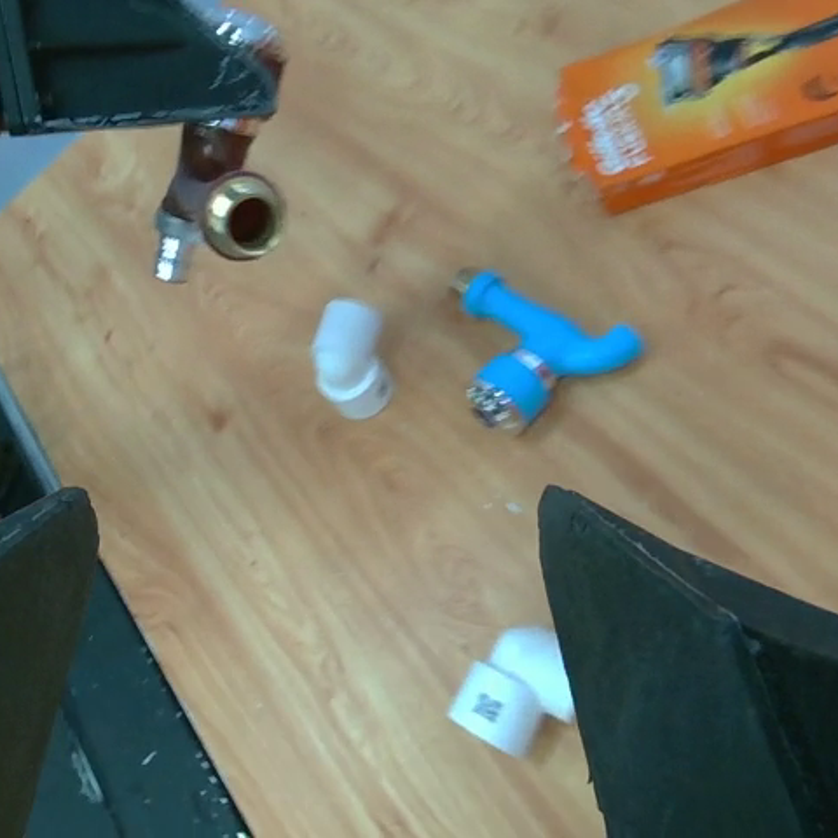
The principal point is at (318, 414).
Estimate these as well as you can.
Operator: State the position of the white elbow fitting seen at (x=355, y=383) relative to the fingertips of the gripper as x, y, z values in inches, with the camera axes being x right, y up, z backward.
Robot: 1.0, 1.4, -10.6
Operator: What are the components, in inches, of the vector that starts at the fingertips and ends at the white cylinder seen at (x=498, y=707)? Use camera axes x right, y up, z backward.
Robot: 3.3, -4.3, -6.9
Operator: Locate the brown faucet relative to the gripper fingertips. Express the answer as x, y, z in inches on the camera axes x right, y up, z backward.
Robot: -0.9, 3.1, -3.1
